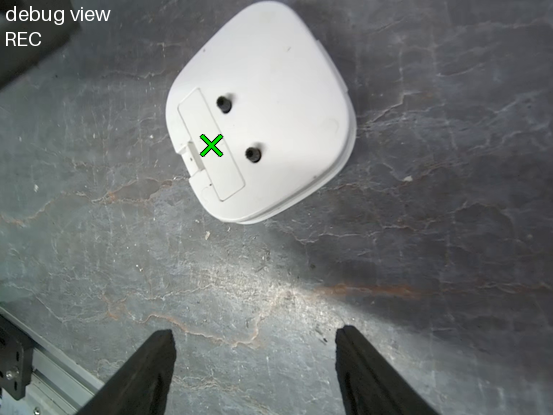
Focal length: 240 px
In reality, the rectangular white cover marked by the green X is 1.8 cm wide.
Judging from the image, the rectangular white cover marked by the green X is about 6.0 cm long.
